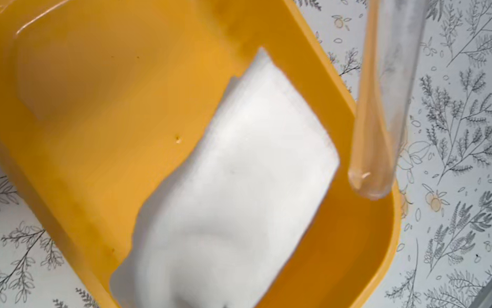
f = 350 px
camera range to the point at x=62, y=175 (centimeters) = 19.7
the point at x=467, y=139 depth from viewpoint (centimeters) = 34.5
the point at x=485, y=272 depth (centimeters) = 34.1
est. distance the point at x=274, y=25 to the point at x=102, y=65 (centimeters) = 11.0
